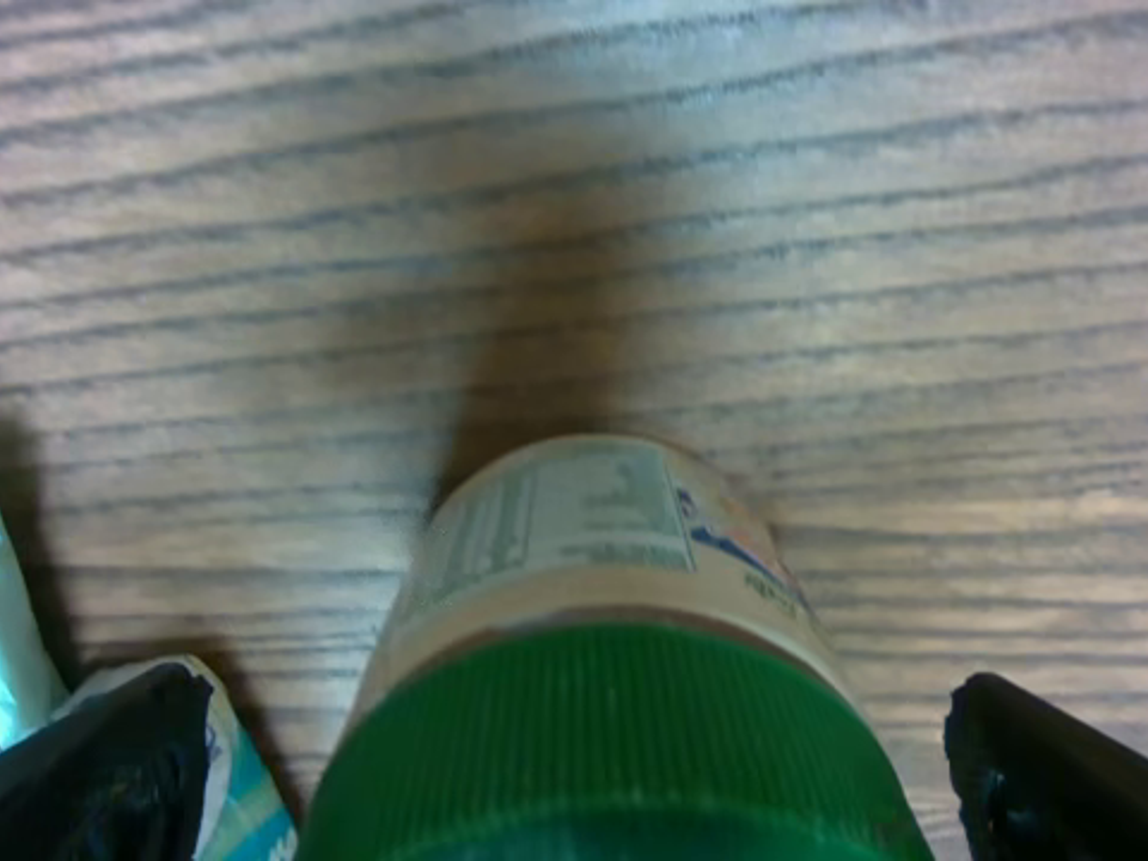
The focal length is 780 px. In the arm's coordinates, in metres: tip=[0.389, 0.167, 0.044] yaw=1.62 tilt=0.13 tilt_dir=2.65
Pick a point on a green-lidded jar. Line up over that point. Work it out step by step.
Green-lidded jar: at (608, 718)
Going straight down, the gripper lands at: (580, 532)
Error right in the picture ≈ 0.000 m
Error up in the picture ≈ 0.017 m, after correcting for the viewing angle (in raw pixels, the point is below the landing spot)
Picture right, in the arm's axes = (cos(yaw), sin(yaw)) = (cos(1.62), sin(1.62)) = (-0.049, 0.999)
Picture up, in the arm's axes = (-sin(yaw), cos(yaw)) = (-0.999, -0.049)
Move = error right * picture right + error up * picture up = 0.000 * (-0.049, 0.999) + 0.017 * (-0.999, -0.049) = (-0.017, -0.001) m
Goal = tip + move = (0.389, 0.167) + (-0.017, -0.001) = (0.372, 0.166) m
Length of the move = sqrt((-0.017)^2 + (-0.001)^2) = 0.017 m
Lined up before the move (within 0.02 m)? 0.017 < 0.02, so yes
